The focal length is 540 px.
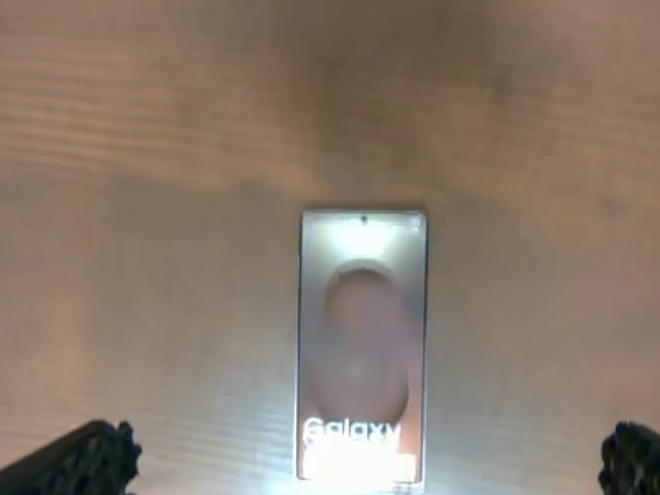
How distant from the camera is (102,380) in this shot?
1.102 ft

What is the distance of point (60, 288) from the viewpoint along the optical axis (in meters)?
0.340

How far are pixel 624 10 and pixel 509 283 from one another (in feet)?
0.608

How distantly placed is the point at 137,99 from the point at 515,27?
0.784ft

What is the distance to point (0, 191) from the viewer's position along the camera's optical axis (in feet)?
1.134

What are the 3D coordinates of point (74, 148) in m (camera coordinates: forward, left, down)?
(0.343, 0.157, -0.061)

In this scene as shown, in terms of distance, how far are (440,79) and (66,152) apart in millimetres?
235

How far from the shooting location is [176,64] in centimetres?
34.1

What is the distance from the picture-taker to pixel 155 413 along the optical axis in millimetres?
333

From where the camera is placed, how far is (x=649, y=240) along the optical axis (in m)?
0.316

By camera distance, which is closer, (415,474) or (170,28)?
(415,474)

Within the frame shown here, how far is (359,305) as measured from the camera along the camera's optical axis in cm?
32.4

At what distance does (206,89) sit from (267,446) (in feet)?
0.732

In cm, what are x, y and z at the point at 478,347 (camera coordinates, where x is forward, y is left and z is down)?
(32.1, -9.1, 6.2)

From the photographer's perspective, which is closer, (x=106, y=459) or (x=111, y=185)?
(x=106, y=459)

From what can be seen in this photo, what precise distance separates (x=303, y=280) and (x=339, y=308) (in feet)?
0.091

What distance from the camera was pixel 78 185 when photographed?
0.342 meters

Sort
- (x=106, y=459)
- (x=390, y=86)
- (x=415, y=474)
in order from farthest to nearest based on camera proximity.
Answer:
1. (x=390, y=86)
2. (x=415, y=474)
3. (x=106, y=459)

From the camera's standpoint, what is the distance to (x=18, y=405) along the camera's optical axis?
33.9 centimetres

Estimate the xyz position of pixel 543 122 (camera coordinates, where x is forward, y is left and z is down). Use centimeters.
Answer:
(32.3, -13.3, -7.7)

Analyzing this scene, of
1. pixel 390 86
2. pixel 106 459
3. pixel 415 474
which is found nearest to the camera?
pixel 106 459

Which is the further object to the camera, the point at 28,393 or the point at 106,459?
the point at 28,393

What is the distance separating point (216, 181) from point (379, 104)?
11.1cm
